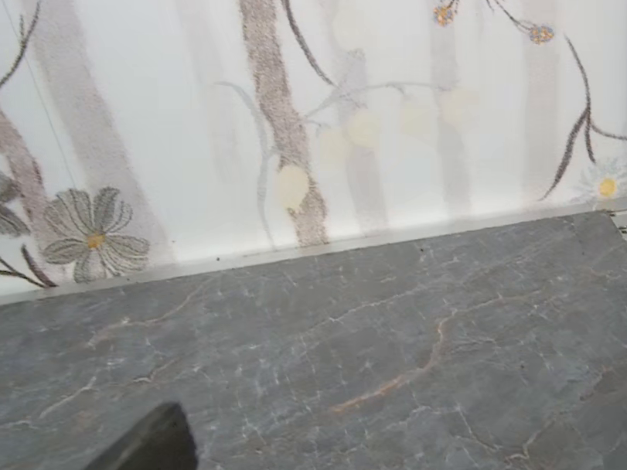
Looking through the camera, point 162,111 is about 0.55 m away.
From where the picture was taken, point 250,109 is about 0.54 m away.
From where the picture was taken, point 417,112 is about 0.52 m away.
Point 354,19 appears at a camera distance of 0.48 m.
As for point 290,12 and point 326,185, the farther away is point 326,185.
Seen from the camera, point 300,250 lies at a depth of 0.58 m.
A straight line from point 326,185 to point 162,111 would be 0.17 m long.
